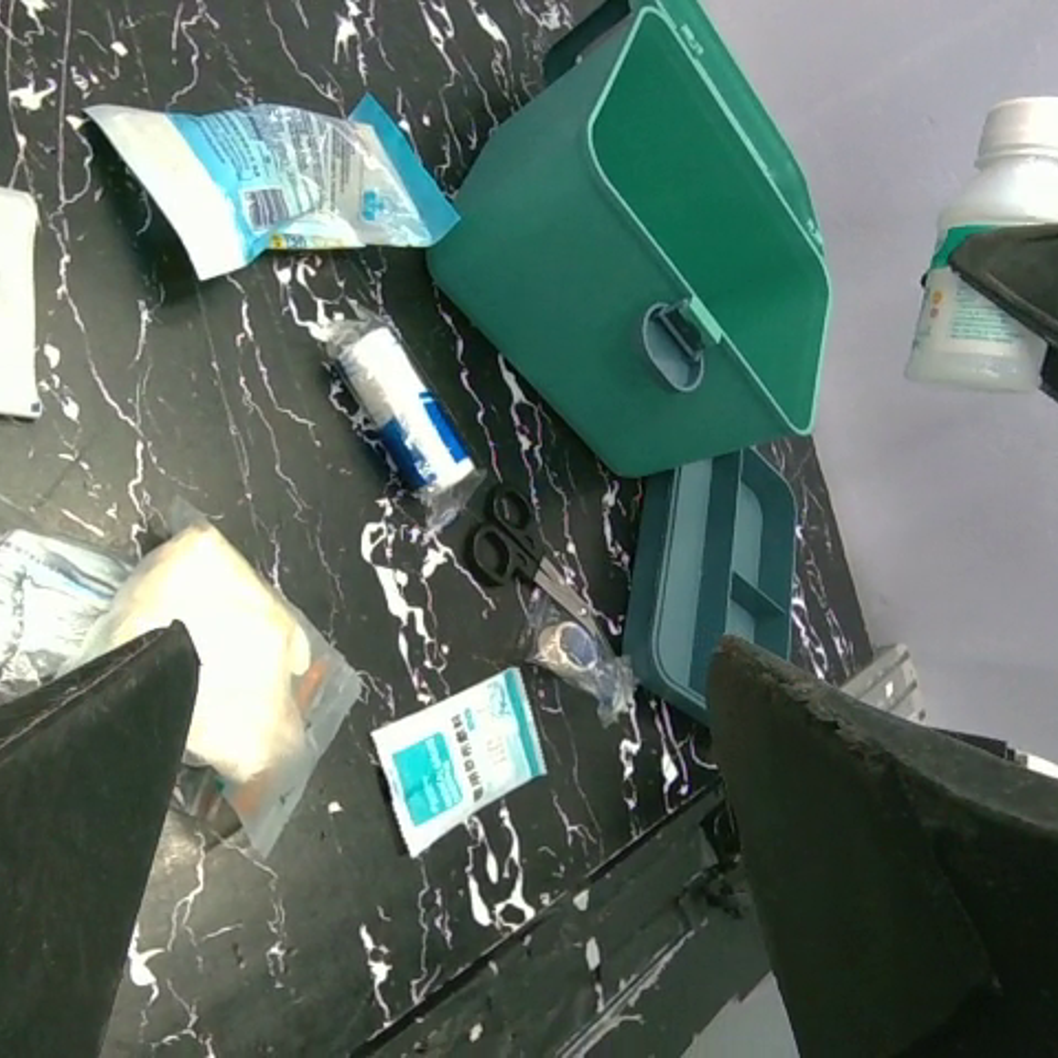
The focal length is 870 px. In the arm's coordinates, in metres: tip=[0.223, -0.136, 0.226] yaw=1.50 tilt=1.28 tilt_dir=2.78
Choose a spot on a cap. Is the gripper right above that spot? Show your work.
Cap: pixel (1037, 122)
Spot straight below the gripper: (23, 716)
Gap right in the image ≈ 0.210 m
Gap up in the image ≈ 0.200 m
Image right, in the arm's axes = (cos(yaw), sin(yaw)) = (cos(1.50), sin(1.50)) = (0.071, 0.997)
Image up, in the arm's axes = (-sin(yaw), cos(yaw)) = (-0.997, 0.071)
Move = gap right × image right + gap up × image up = 0.210 × (0.071, 0.997) + 0.200 × (-0.997, 0.071) = (-0.184, 0.224) m
New position = tip + move = (0.223, -0.136) + (-0.184, 0.224) = (0.039, 0.088) m
Distance to move = √((-0.184)² + 0.224²) = 0.290 m
Lined up (within 0.02 m)? 0.290 ≥ 0.02, so no
